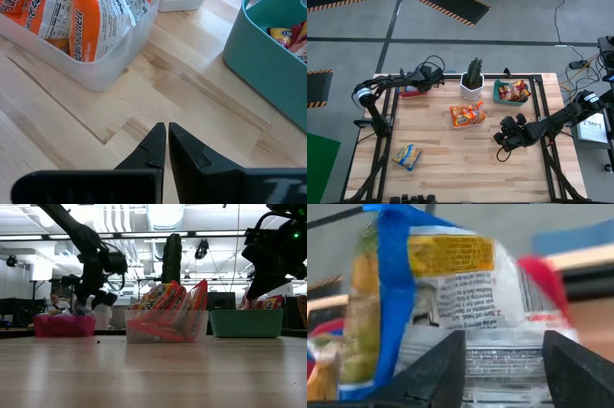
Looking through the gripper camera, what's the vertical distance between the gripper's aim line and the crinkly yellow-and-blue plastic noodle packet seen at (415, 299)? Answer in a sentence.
Offset is 15 millimetres up.
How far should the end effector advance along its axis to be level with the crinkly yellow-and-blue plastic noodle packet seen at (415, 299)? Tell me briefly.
7 millimetres forward.
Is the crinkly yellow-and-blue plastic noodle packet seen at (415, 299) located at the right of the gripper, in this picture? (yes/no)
no
